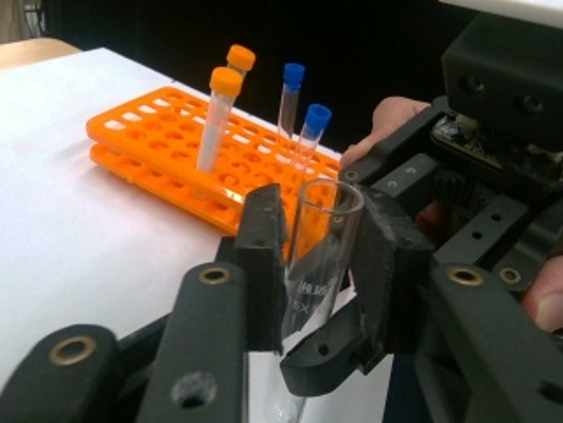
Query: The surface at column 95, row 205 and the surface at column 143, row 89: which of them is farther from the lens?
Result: The surface at column 143, row 89.
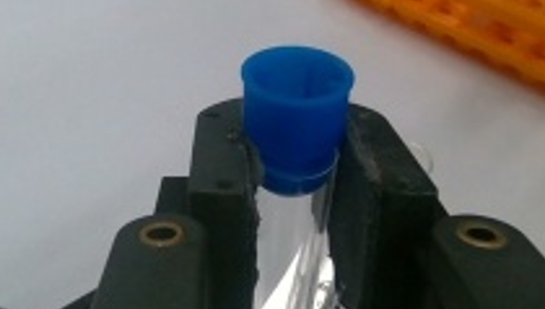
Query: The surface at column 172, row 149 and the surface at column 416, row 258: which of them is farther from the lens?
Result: The surface at column 172, row 149.
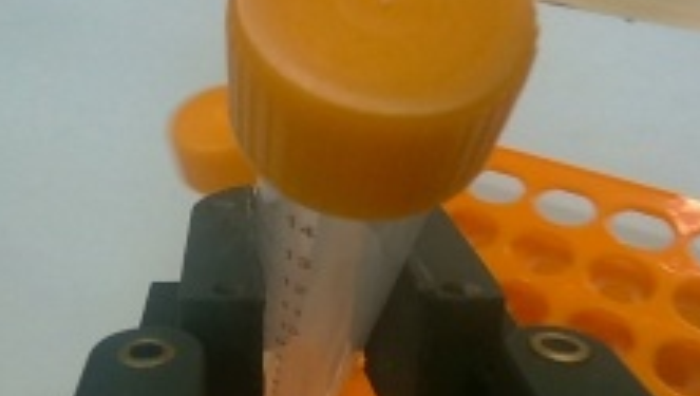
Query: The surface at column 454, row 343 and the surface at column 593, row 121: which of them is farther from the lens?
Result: The surface at column 593, row 121.
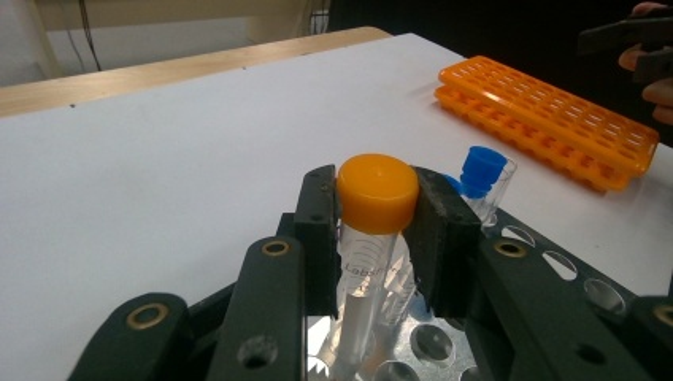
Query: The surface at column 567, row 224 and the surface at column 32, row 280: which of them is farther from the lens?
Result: The surface at column 567, row 224.
